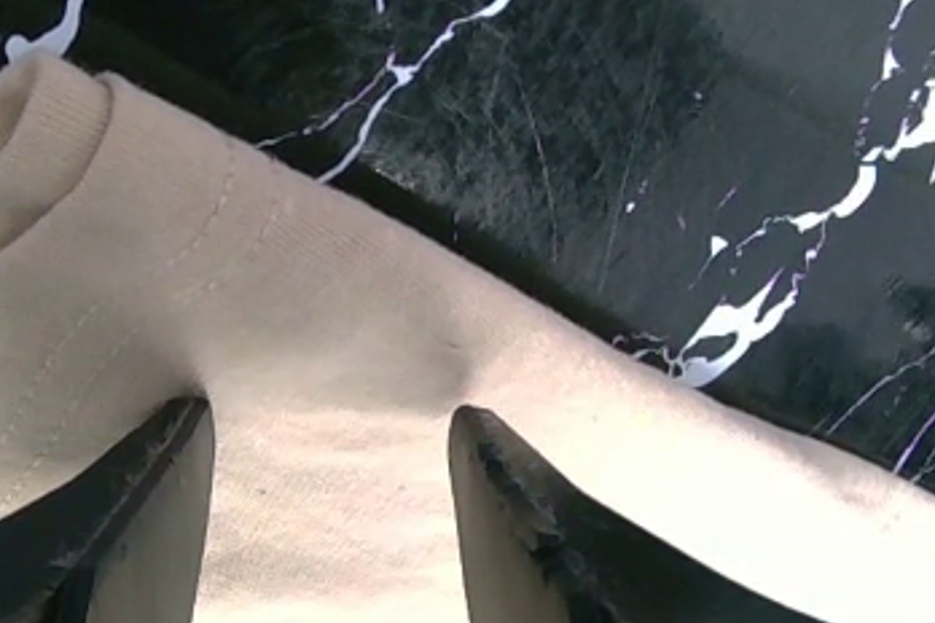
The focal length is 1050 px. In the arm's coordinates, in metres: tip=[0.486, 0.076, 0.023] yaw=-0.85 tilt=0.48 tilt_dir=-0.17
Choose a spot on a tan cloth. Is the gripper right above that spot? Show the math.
Tan cloth: pixel (103, 259)
Where the gripper would land: (307, 398)
Offset right in the image ≈ -0.027 m
Offset up in the image ≈ 0.030 m
Image right, in the arm's axes = (cos(yaw), sin(yaw)) = (cos(-0.85), sin(-0.85)) = (0.660, -0.751)
Image up, in the arm's axes = (-sin(yaw), cos(yaw)) = (0.751, 0.660)
Move = offset right * image right + offset up * image up = -0.027 * (0.660, -0.751) + 0.030 * (0.751, 0.660) = (0.005, 0.040) m
Target = tip + move = (0.486, 0.076) + (0.005, 0.040) = (0.491, 0.116) m
Distance to move = sqrt(0.005^2 + 0.040^2) = 0.040 m
Lined up (within 0.02 m)? 0.040 >= 0.02, so no
